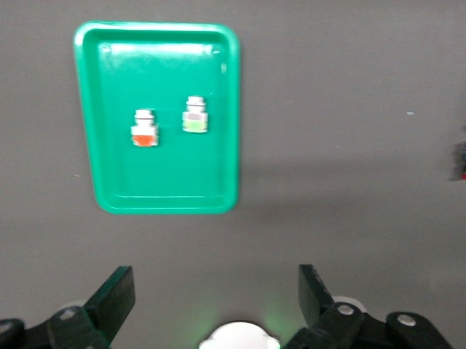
How far must the end effector travel sideways and vertically to aim directly at the green tray at (167, 174) (cm)? -> Translate 12.1 centimeters to the left and 3.4 centimeters up.
How far must the end effector move forward until its tips are level with the green tray at (167, 174) (cm)? -> Roughly 38.8 centimeters.
